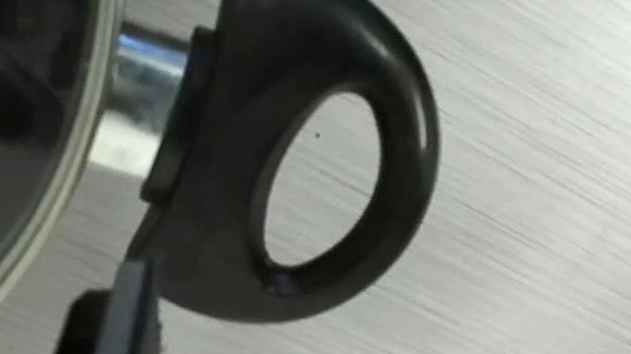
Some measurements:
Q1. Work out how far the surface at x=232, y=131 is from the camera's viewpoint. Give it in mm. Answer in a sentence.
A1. It's roughly 178 mm from the lens.

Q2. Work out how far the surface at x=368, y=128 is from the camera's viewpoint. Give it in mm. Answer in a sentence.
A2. It's roughly 305 mm from the lens.

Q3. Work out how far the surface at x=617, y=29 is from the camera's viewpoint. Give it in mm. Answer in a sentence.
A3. It's roughly 306 mm from the lens.

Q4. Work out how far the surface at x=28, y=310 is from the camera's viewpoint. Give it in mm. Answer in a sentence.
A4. It's roughly 311 mm from the lens.

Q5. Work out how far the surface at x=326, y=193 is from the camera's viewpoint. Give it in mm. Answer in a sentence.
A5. It's roughly 312 mm from the lens.

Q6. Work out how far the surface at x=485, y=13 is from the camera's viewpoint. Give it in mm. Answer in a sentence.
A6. It's roughly 296 mm from the lens.

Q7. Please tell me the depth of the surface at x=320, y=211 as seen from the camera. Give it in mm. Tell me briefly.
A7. Looks like 314 mm.

